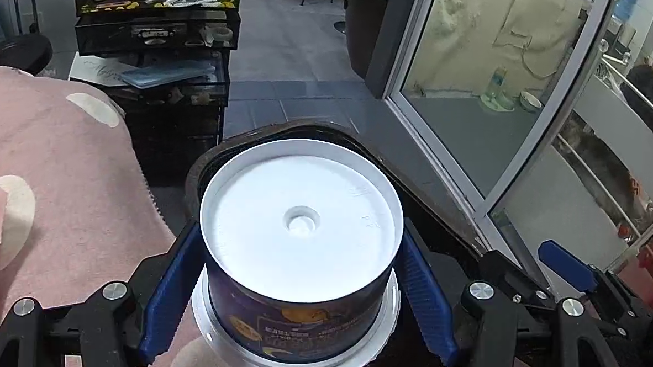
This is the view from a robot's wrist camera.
Q: Teleop here, how wide is the white lid at (x=299, y=221) so I can set the jaws (m)? Digits only.
A: 0.062
Q: Quick check: how far is the pink blanket at (x=82, y=221) from the white lid at (x=299, y=221) (m)? Digits only.
A: 0.158
Q: Given the white lid at (x=299, y=221) and the pink blanket, return the one closer to the camera.
A: white lid
